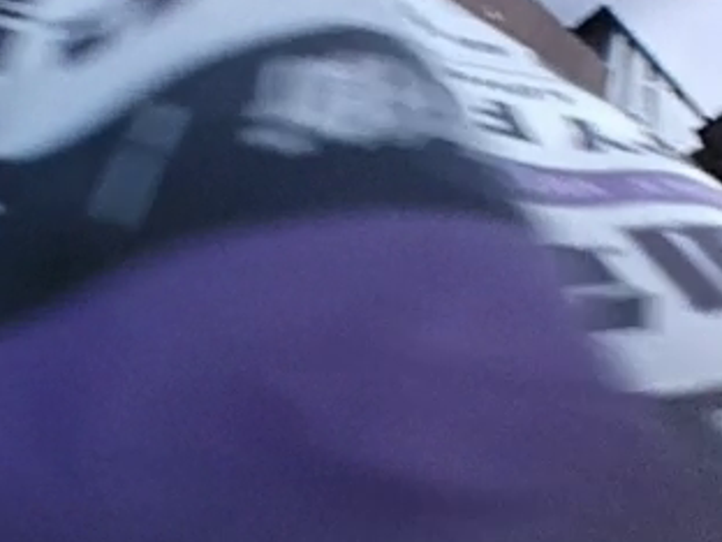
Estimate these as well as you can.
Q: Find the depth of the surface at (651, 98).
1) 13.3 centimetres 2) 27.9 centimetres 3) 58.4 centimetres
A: 3
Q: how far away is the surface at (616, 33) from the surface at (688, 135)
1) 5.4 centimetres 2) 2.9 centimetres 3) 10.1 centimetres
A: 3
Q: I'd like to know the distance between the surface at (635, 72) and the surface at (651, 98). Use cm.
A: 2.4 centimetres
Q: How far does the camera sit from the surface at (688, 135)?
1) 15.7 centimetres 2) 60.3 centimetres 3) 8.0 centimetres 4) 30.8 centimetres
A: 2
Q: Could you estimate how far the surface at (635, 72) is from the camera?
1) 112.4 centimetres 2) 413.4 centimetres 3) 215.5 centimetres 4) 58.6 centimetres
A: 4
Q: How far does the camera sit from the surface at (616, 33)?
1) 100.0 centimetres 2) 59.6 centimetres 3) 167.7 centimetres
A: 2
